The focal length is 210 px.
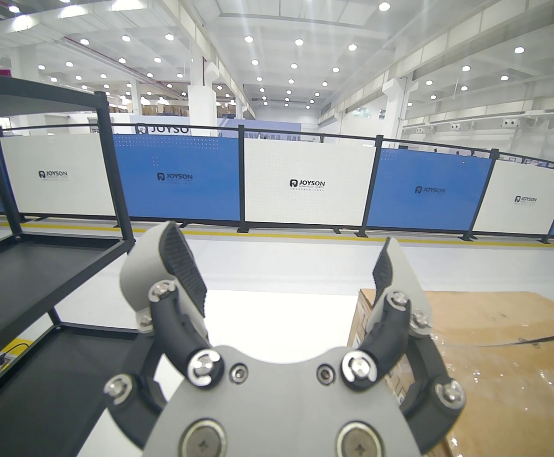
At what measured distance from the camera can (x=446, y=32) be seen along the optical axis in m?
3.862

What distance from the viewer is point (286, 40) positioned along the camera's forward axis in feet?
15.346

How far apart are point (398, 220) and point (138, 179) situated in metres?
3.062

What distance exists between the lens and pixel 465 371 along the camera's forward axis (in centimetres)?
17.2

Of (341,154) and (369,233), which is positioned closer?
(341,154)

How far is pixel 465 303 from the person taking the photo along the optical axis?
0.278 meters

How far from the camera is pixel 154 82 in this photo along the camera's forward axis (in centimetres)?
509.3

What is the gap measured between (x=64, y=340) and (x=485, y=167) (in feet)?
11.730

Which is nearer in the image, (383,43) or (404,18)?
(404,18)

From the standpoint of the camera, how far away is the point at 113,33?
388.9 centimetres

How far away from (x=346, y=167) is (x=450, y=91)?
4920mm

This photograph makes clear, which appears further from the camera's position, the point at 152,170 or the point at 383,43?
the point at 383,43

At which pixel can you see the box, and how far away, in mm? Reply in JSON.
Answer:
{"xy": [488, 345], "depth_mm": 198}

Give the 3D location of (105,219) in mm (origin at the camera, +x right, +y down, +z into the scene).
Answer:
(-2006, -104, 2261)

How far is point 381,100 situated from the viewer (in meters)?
5.369

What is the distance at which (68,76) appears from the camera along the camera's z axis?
4.408 metres

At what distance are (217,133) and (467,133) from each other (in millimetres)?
5617

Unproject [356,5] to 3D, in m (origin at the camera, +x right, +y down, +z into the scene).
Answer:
(1.462, -4.416, 3.721)
